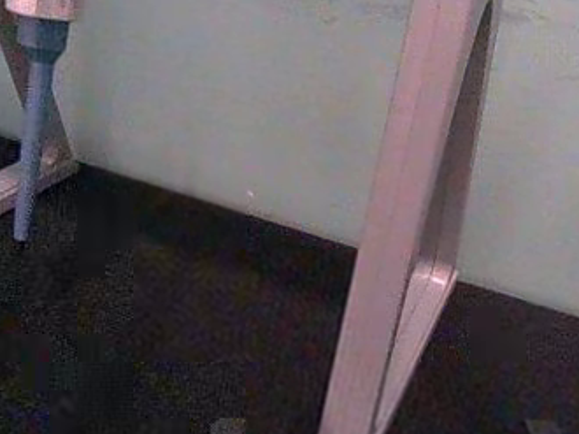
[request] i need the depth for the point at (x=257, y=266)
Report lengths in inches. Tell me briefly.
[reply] The camera is separated from the point at (x=257, y=266) by 16.9 inches.
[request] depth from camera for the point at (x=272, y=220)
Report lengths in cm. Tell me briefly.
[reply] From the lens, the point at (x=272, y=220) is about 48.2 centimeters away.
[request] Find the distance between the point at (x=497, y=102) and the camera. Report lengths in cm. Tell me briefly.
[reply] The z-distance from the camera to the point at (x=497, y=102) is 37.6 centimeters.
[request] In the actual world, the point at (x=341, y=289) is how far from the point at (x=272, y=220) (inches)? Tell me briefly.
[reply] The point at (x=341, y=289) and the point at (x=272, y=220) sit about 3.5 inches from each other.
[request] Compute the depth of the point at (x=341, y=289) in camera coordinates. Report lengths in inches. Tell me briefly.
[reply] The point at (x=341, y=289) sits 16.3 inches from the camera.
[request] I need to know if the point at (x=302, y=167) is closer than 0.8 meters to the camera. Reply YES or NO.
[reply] YES
